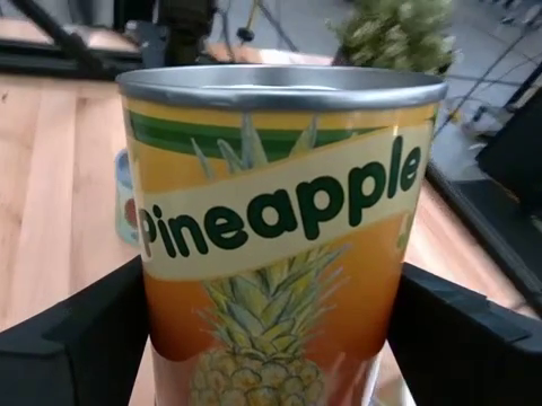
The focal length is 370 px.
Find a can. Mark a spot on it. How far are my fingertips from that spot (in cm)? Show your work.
Where the fingertips would meet: at (267, 268), depth ≈ 10.9 cm
Can: at (278, 150), depth ≈ 6.0 cm
Forward = object depth - fingertip depth = 6.0 - 10.9 = -4.9 cm
Right of the fingertips ≈ -0.3 cm
Down from the fingertips ≈ -2.8 cm
Distance = √(forward² + right² + down²) = √((-4.9)² + (-0.3)² + (-2.8)²) = 5.7 cm
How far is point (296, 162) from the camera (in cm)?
6.0
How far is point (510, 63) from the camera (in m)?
3.613
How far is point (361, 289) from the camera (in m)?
0.073
